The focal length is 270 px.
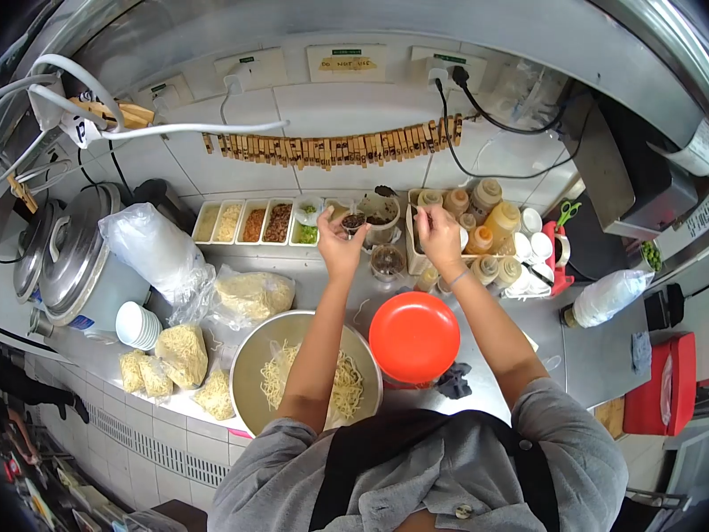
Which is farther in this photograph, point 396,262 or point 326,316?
point 396,262

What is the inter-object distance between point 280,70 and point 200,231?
0.488 meters

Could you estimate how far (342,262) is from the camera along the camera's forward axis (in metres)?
0.467

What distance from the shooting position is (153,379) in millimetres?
521

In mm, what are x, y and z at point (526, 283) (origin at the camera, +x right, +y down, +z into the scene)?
(437, 45, 593)

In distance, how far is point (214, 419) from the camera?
50.3 centimetres

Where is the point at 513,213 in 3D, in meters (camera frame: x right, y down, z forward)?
(0.336, -0.113, 0.501)

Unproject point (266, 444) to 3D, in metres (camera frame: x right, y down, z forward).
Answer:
(-0.103, 0.204, 0.252)

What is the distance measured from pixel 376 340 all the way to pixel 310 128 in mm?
421

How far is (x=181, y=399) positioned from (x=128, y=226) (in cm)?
44.2

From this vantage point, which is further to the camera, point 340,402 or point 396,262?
point 396,262

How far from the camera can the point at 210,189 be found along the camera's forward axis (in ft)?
2.239

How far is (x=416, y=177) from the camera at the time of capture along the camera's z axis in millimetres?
603

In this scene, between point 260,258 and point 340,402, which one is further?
point 260,258

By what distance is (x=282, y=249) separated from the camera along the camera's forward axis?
2.365 ft

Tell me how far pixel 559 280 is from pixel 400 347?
19.07 inches

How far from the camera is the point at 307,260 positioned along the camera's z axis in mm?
710

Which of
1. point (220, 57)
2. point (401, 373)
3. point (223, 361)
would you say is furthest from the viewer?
point (223, 361)

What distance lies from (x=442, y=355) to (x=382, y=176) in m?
0.411

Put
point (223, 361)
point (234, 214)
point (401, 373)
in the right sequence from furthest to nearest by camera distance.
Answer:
point (234, 214)
point (223, 361)
point (401, 373)

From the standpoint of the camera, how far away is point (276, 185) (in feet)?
2.271

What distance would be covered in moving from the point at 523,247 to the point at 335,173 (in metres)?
0.506

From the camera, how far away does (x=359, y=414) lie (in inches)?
20.40
